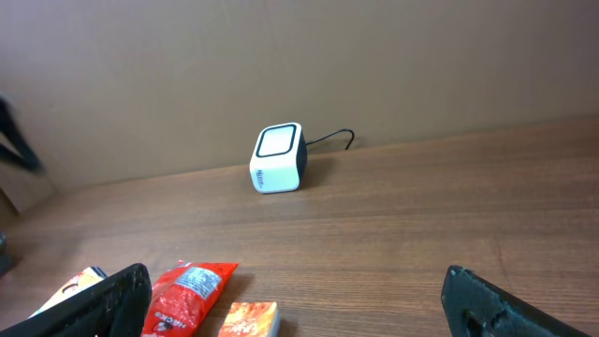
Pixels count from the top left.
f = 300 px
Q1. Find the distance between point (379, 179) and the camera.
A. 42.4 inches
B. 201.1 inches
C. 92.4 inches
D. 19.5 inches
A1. D. 19.5 inches

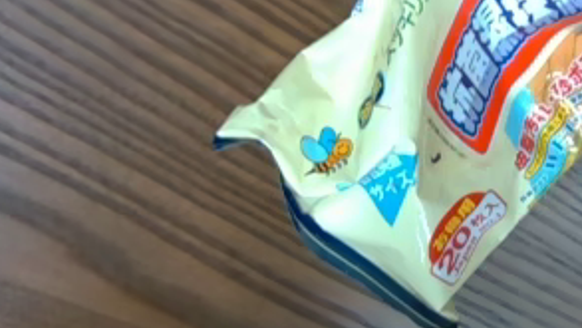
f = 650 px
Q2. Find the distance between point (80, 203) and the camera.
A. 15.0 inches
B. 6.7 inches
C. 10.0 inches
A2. C. 10.0 inches

